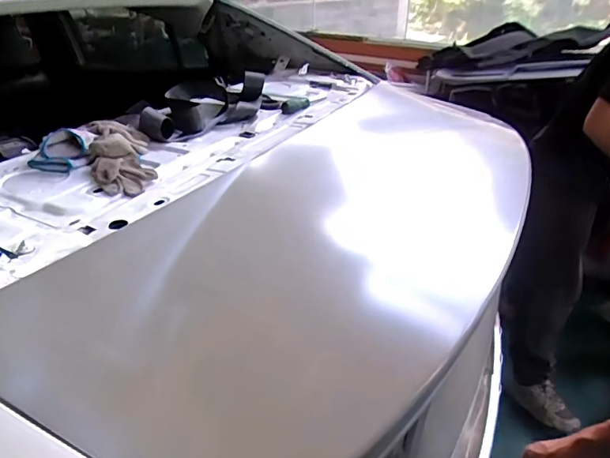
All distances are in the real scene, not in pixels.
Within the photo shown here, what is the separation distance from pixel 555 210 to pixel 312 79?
81.1 cm

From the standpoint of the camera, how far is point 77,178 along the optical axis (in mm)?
703

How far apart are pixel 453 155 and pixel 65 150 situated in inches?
39.91

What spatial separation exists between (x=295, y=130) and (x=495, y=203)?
0.865 meters

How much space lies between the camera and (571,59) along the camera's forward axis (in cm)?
206.7

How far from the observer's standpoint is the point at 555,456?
55.5 centimetres

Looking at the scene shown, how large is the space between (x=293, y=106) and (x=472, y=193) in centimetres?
71.1

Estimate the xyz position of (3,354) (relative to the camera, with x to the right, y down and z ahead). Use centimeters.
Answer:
(-27.1, 11.3, 41.1)

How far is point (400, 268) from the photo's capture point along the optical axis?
1.713m

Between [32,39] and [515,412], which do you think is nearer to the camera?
[515,412]

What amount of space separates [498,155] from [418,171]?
0.234m

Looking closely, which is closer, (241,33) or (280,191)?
(280,191)

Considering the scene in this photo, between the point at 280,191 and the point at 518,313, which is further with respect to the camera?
the point at 518,313

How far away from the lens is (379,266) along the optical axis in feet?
5.529

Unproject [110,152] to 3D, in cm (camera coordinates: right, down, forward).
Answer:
(-31.4, -12.4, 73.9)

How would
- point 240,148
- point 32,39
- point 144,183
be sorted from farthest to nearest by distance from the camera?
point 32,39, point 240,148, point 144,183

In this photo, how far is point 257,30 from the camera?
161.4 cm

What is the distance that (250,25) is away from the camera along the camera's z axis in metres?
1.602

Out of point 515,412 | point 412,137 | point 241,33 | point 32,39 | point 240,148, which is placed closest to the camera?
point 240,148

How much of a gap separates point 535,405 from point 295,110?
4.119 feet

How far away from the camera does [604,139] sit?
1.187m

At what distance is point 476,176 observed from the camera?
55.81 inches

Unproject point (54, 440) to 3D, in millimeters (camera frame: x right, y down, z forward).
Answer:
(-197, 166, 360)
